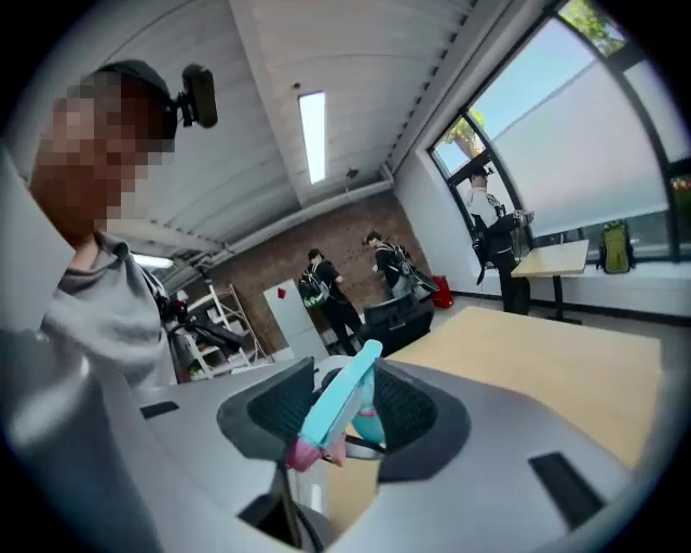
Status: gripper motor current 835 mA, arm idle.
Going by depth from the camera, is pixel 314,246 the nearer one relative to the ceiling light at 312,134? Answer yes or no.

no

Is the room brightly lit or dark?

Brightly lit

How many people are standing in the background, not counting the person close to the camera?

Three

What's the length of the vector from pixel 208,297 to the ceiling light at 312,134? Measure in metres.

Around 2.81 metres, point to point.

If you measured from the camera, would pixel 240,239 or pixel 442,177 be closer?

Pixel 442,177 is the nearer one.

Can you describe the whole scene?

A gripper holds a light blue and pink object in front of a wide-angle camera, with a person in a grey top close by on the left. Behind them is a room with pale wooden tables, a brick wall and large windows, where other people are standing with backpacks or gear on.

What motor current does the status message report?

835 mA

Which object has the greater depth, pixel 300,191 or pixel 357,266?

Pixel 357,266 is further away.

